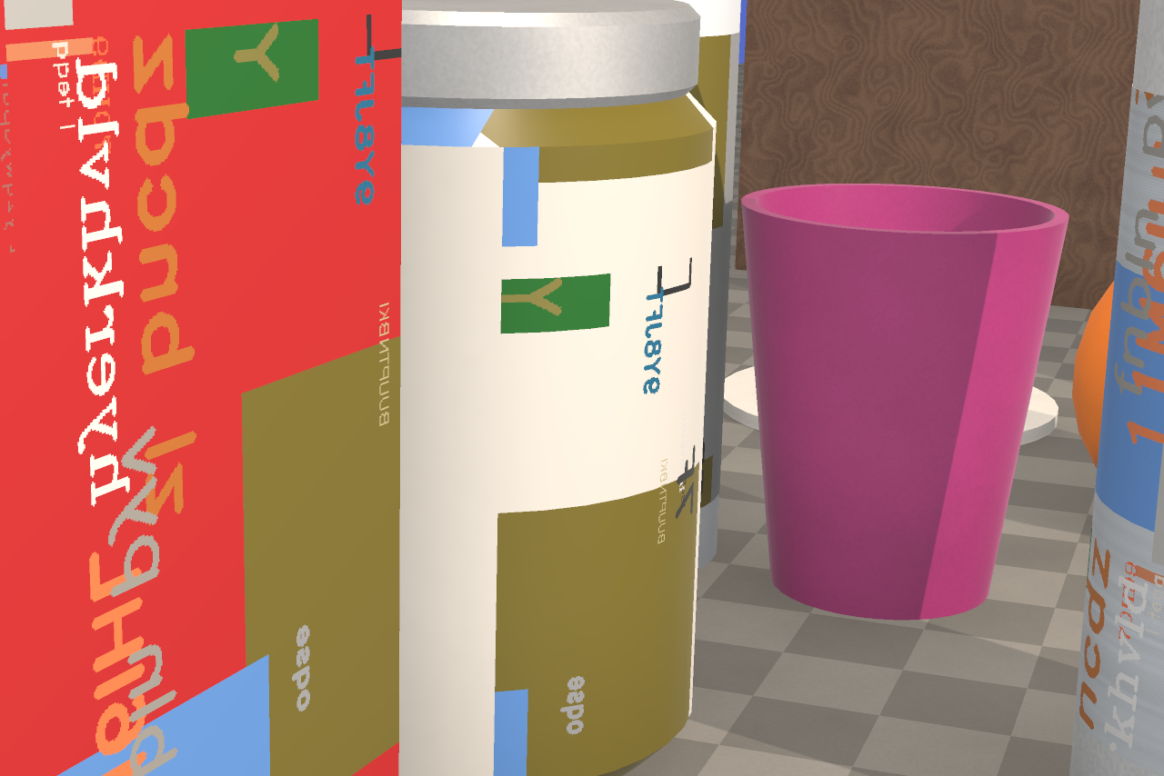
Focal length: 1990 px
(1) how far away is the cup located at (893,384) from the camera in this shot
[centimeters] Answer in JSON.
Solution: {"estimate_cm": 41.4}
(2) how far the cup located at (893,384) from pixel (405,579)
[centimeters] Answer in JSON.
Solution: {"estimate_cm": 13.5}
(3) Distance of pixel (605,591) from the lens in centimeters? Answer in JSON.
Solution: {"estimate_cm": 33.1}
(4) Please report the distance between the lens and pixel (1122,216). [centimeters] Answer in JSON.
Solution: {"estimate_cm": 32.7}
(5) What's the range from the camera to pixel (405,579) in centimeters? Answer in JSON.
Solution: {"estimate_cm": 32.2}
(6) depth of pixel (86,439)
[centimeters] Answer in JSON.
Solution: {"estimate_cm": 22.0}
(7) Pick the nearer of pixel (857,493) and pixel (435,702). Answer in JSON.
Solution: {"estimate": "pixel (435,702)"}
